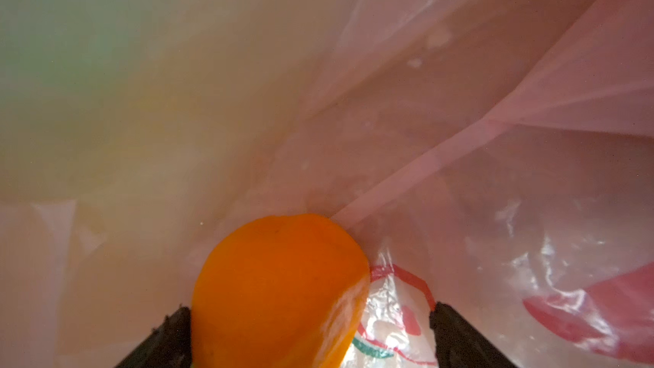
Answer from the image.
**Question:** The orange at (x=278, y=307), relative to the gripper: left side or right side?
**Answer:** Left

